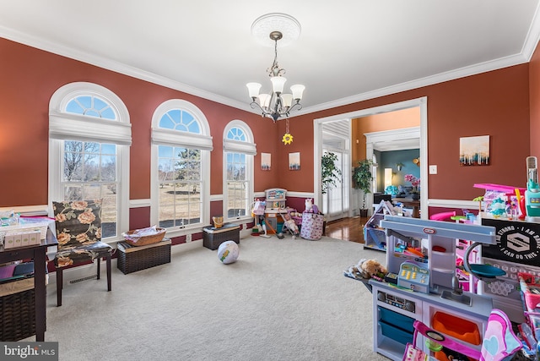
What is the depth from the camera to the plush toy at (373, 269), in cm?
171.5
